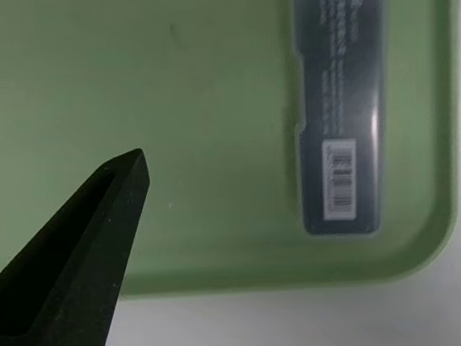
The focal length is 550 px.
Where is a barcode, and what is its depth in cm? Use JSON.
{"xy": [339, 150], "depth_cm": 21.8}
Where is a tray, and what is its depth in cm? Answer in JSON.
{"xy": [20, 31], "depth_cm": 22.0}
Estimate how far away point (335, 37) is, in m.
0.20
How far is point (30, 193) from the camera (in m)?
0.25
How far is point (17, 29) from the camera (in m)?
0.22
